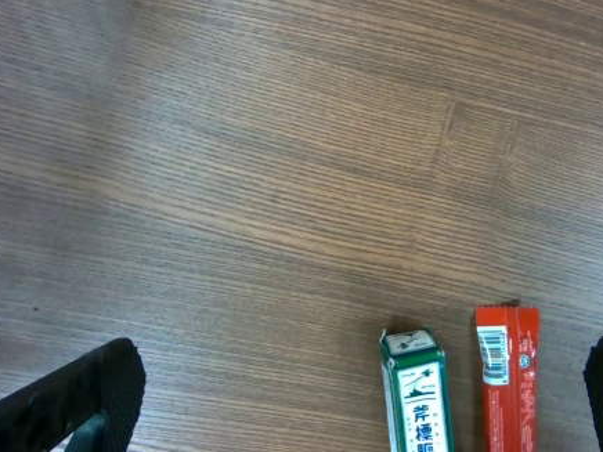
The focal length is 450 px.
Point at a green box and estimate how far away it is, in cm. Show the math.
Position in the image: (414, 357)
Endpoints: (384, 395), (446, 388)
Apparent size = √((446 − 384)² + (395 − 388)²) = 62 px
True size ≈ 3.1 cm
Distance = focal length × true size / apparent size = 450 × 3.1 / 62 = 22.5 cm
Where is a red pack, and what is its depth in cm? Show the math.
Position in the image: (506, 322)
Endpoints: (483, 379), (535, 379)
Apparent size = 535 − 483 = 52 px
True size ≈ 3.0 cm
Distance = focal length × true size / apparent size = 450 × 3.0 / 52 = 26.0 cm
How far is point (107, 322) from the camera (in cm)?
23.1
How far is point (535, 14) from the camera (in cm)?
23.7
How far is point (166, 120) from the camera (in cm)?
22.3
